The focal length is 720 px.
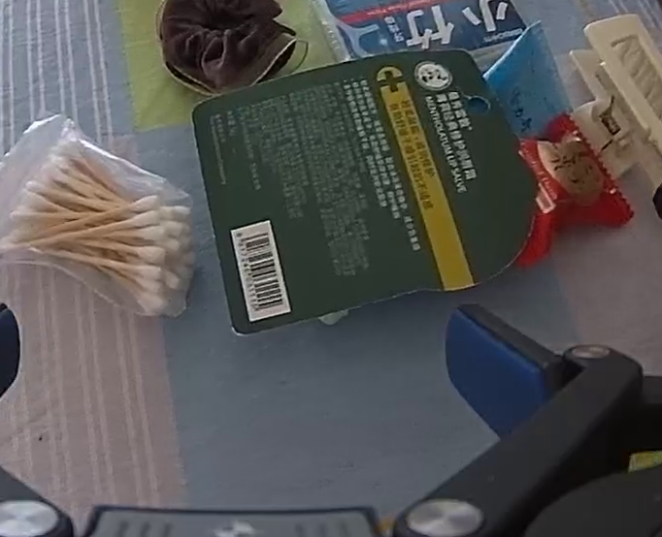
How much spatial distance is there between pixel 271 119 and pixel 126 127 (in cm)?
7.5

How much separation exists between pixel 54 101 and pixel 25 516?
26.9 cm

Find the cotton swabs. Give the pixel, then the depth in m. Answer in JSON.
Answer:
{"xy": [104, 221], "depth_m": 0.248}

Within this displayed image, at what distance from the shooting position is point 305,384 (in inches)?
10.08

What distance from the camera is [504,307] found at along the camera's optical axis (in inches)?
10.51

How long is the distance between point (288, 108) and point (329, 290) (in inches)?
2.70

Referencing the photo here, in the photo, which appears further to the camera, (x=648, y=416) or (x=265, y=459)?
(x=265, y=459)

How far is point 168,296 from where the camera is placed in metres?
0.241

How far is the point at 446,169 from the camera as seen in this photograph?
9.72 inches

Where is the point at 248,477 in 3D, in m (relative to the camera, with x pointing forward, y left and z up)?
(0.244, 0.027, -0.073)

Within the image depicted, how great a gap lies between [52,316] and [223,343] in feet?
0.218

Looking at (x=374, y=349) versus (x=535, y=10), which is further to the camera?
(x=535, y=10)

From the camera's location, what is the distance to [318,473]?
24.5 centimetres

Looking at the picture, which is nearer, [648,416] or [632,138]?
[648,416]

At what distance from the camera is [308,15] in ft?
1.036

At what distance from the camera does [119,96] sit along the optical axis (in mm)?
297

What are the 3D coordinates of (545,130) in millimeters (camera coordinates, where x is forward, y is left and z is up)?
(286, -89, 54)

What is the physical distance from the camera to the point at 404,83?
25.7 cm
